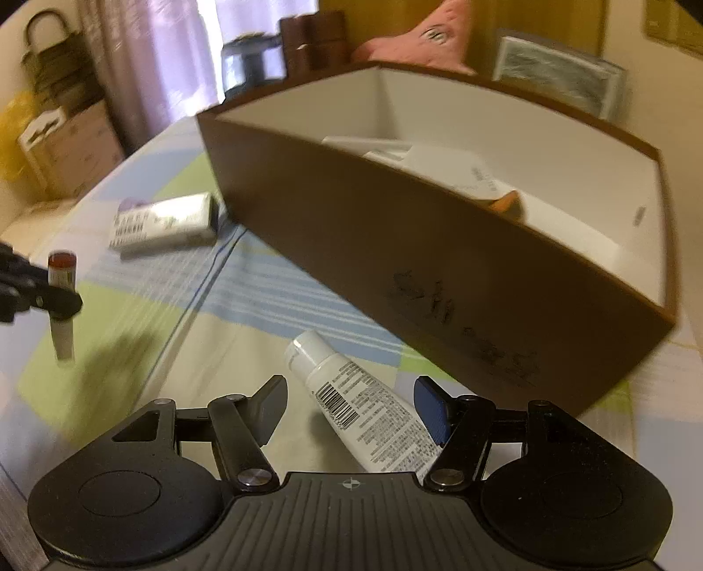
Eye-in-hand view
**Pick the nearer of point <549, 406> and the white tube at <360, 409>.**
Point <549, 406>.

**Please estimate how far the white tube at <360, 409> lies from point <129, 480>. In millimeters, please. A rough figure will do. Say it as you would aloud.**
Ninety-two millimetres.

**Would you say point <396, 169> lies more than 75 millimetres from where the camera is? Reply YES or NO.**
YES.

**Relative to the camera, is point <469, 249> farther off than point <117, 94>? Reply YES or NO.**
NO.

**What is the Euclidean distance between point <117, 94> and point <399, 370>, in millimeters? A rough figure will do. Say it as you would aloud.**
Two thousand two hundred ninety-one millimetres.

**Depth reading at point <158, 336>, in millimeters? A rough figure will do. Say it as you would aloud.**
Two hundred thirty millimetres.

